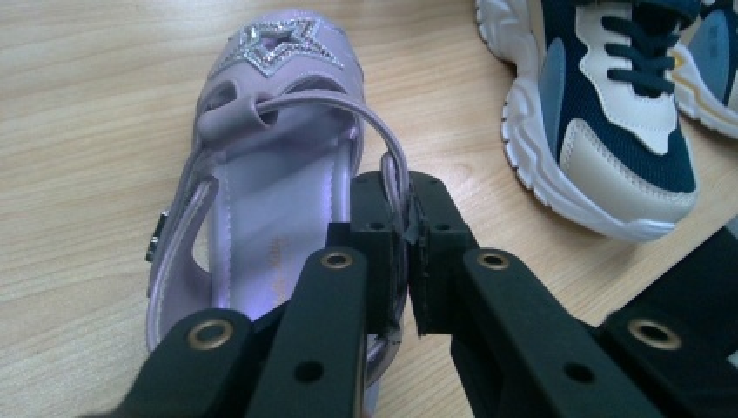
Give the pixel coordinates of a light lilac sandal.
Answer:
(268, 175)

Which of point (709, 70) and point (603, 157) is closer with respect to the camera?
point (603, 157)

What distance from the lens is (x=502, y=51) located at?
10.25 inches

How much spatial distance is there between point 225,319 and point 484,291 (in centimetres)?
4.5

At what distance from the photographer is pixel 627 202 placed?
17.1cm

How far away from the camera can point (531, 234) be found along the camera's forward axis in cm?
19.7

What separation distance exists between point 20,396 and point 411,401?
124 mm

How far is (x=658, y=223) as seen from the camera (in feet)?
0.564

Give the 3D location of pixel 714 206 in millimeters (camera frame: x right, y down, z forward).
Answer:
(234, -2, 254)

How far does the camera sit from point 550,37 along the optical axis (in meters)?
0.208

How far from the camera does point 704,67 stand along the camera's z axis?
28.6cm

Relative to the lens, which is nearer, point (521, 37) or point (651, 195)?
point (651, 195)

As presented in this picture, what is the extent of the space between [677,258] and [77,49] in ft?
1.107

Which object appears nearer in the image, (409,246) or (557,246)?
(409,246)

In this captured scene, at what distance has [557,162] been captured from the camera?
19.2cm

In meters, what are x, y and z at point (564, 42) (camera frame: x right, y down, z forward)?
(0.103, -0.088, 0.198)

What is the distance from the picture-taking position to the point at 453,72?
9.66 inches

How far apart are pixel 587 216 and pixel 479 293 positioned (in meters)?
0.143
